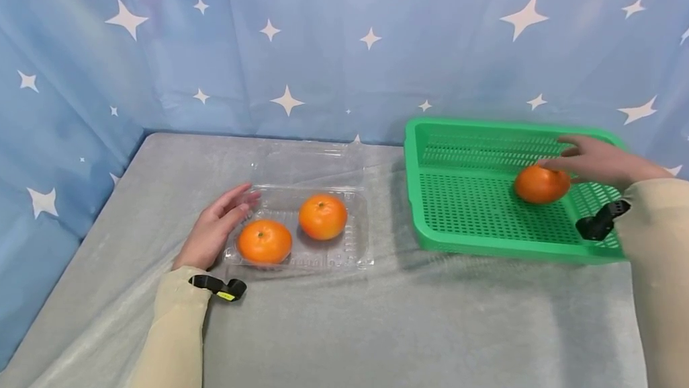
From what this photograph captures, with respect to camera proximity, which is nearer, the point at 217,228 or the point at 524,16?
the point at 217,228

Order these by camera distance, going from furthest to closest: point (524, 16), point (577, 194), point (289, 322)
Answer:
point (577, 194)
point (524, 16)
point (289, 322)

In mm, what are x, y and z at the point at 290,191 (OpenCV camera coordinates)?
(-94, -5, 539)

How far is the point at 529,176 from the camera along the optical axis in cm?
56.1

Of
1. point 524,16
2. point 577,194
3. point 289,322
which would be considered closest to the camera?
point 289,322

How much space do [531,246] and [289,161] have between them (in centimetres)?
42.2

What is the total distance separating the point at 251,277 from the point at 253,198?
14.0 cm

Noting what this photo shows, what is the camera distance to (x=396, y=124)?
25.16 inches

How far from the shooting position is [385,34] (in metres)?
0.51

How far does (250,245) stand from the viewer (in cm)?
42.5

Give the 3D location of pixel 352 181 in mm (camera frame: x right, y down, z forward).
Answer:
(14, -26, 594)

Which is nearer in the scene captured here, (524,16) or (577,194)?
(524,16)

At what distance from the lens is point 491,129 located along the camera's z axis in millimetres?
656

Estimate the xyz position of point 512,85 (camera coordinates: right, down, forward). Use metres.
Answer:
(0.281, -0.202, 0.582)

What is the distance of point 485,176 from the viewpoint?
621mm

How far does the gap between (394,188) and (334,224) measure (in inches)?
6.83

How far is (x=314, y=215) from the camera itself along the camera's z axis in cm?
46.6

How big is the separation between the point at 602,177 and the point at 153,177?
2.237ft

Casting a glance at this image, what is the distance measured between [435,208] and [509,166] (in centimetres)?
18.1

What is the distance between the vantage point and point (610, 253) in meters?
0.41

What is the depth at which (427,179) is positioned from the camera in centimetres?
60.9

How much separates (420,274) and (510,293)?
12.9 cm

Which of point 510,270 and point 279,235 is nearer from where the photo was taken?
point 279,235
